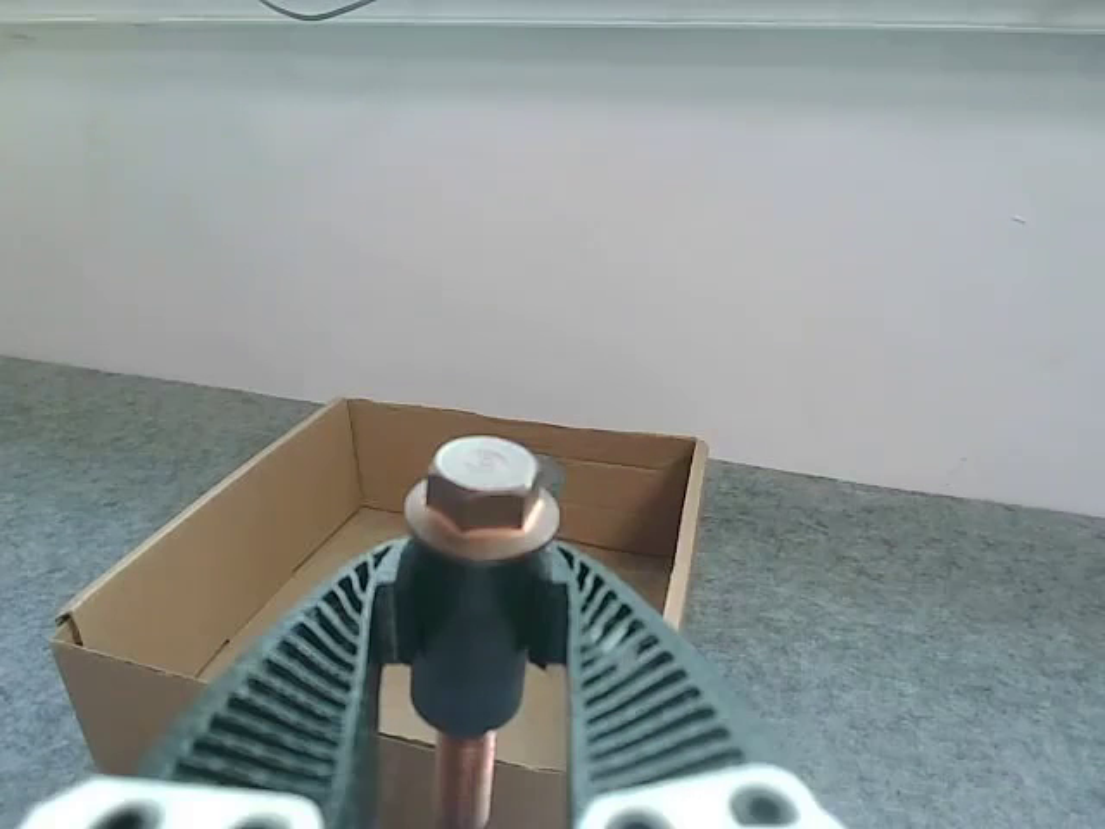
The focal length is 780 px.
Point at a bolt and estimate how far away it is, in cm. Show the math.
Pixel: (482, 482)
Edges: (427, 482), (541, 482)
Apparent span = 541 - 427 = 114 px
Real span: about 1.6 cm
Depth = focal length * real span / apparent span = 780 * 1.6 / 114 = 10.9 cm
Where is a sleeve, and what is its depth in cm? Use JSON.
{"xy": [468, 665], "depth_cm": 11.5}
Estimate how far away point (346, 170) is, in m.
0.470
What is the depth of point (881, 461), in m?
0.442
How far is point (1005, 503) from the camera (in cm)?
42.6
